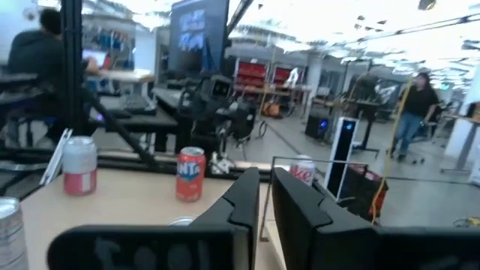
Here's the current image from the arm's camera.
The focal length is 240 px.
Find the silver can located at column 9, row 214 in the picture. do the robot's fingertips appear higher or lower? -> The robot's fingertips are higher in the picture.
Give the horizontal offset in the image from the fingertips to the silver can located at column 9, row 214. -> Compared with the fingertips, the silver can located at column 9, row 214 sits off to the side by 269 millimetres to the left.
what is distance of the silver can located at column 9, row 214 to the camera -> The camera is separated from the silver can located at column 9, row 214 by 265 millimetres.
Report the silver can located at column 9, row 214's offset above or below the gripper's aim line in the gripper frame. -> The TCP, moving up or down in the gripper frame to center on the silver can located at column 9, row 214, needs to go 119 millimetres down.
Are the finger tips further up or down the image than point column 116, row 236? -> The finger tips are further up in the image.
